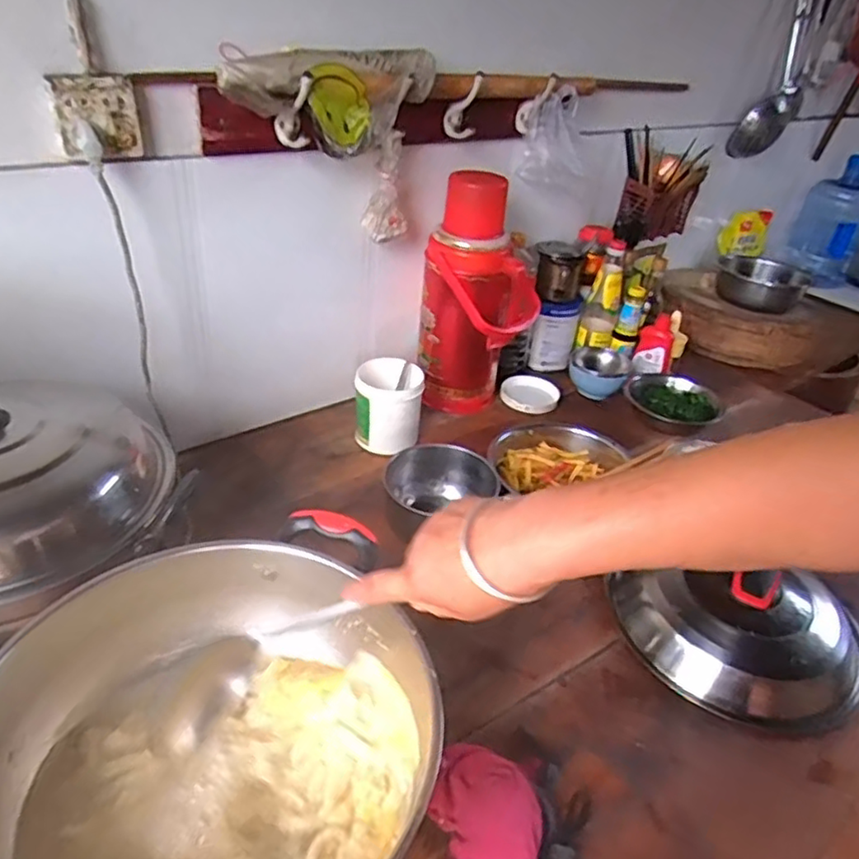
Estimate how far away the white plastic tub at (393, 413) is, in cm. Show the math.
Endpoints: (389, 357), (389, 456)
Actual size ≈ 17.1 cm
Apparent size = 456 − 357 = 99 px
Focal length ≈ 650 px
Depth = focal length × actual size / apparent size = 650 × 17.1 / 99 = 112.3 cm
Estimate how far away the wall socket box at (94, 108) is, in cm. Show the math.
Endpoints: (53, 116), (139, 116)
Actual size ≈ 10.0 cm
Apparent size = 139 − 53 = 86 px
Depth = focal length × actual size / apparent size = 650 × 10.0 / 86 = 75.6 cm
